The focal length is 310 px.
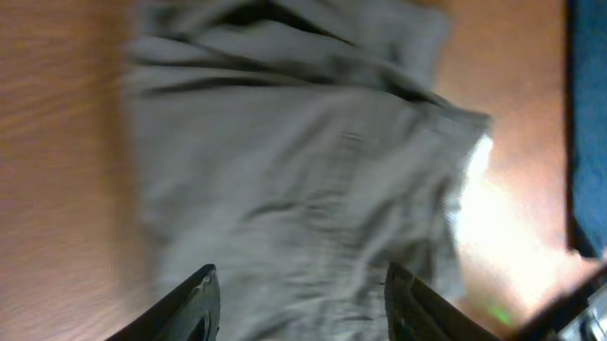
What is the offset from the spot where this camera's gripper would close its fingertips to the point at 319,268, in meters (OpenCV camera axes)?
(0.014, 0.059, 0.198)

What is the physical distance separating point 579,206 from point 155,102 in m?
0.532

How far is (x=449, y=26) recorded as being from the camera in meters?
0.294

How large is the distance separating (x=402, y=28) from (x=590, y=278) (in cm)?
49.7

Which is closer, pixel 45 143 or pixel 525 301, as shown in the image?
pixel 45 143

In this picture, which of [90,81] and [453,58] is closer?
[90,81]

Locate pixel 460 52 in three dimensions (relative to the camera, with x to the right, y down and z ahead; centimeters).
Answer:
(15.5, -11.8, 30.5)

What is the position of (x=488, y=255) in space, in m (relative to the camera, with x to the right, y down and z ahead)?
(0.227, 0.104, 0.377)

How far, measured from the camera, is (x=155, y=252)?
0.238 m

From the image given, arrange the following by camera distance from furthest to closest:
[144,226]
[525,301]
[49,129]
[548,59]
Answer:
[525,301] > [548,59] > [144,226] > [49,129]

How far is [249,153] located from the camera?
250 mm

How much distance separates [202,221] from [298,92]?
131mm

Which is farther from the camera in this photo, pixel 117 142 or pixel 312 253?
pixel 312 253

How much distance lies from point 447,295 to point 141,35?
39.4 centimetres

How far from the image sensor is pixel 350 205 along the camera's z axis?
11.50 inches

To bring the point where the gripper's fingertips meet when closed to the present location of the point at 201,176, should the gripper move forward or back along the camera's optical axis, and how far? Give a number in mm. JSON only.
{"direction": "forward", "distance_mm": 145}

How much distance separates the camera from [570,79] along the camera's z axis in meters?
0.369

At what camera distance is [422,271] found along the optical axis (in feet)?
1.111

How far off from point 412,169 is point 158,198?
0.233 meters

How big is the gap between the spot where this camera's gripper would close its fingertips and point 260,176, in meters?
0.168

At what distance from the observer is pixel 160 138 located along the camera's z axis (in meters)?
0.225

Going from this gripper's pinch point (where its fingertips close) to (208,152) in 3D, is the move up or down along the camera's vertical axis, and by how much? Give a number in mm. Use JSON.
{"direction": "up", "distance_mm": 49}

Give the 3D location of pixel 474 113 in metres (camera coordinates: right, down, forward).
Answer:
(0.180, -0.062, 0.326)

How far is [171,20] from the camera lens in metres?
0.213

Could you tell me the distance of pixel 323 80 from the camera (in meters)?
0.260

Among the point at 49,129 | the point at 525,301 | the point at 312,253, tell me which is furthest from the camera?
the point at 525,301

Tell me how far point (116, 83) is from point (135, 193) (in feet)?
0.258
